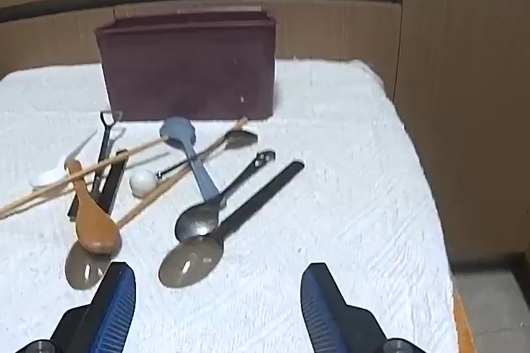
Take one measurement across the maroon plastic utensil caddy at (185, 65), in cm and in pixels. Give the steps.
Actual span: about 17.8 cm
Opposite edges: (102, 66), (274, 64)
Apparent span = sqrt((274 - 102)^2 + (66 - 64)^2) = 172 px
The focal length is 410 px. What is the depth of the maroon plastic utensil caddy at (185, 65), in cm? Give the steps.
Depth = focal length * actual span / apparent span = 410 * 17.8 / 172 = 42.4 cm
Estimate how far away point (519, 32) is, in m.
0.50
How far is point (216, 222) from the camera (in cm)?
28.6
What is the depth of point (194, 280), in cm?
24.5
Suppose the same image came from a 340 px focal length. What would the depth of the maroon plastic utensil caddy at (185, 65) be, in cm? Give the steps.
Depth = focal length * actual span / apparent span = 340 * 17.8 / 172 = 35.2 cm
